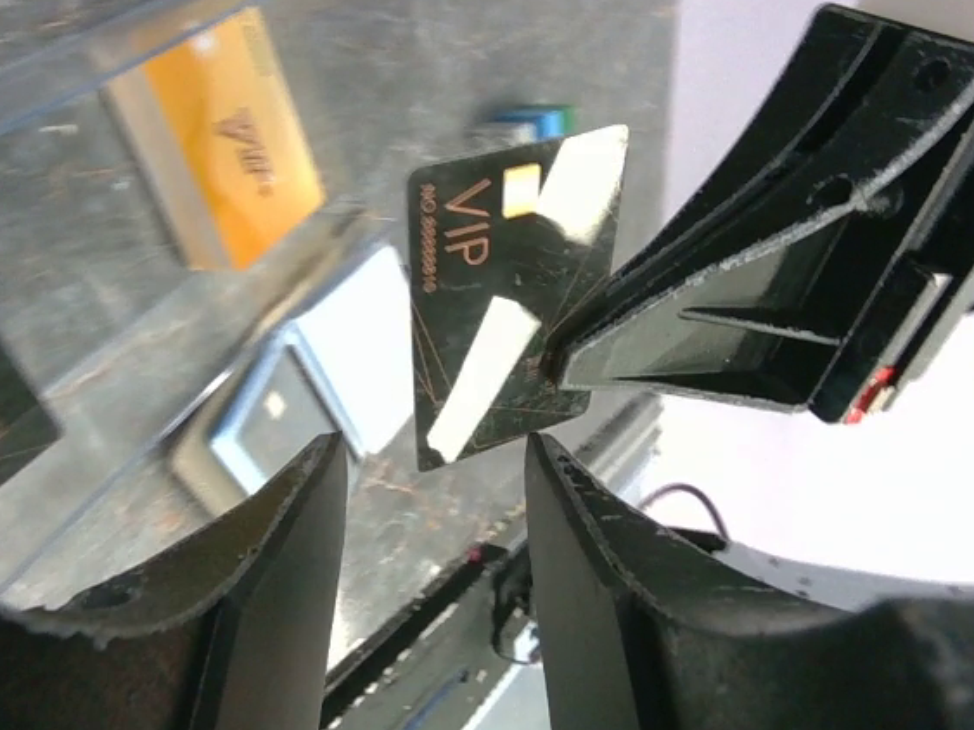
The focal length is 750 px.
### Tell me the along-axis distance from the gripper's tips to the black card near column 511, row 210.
About 1.8 in.

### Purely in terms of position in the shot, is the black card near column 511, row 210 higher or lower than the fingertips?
Higher.

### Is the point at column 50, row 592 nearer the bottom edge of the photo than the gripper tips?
Yes.

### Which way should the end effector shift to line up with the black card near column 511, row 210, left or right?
Right.

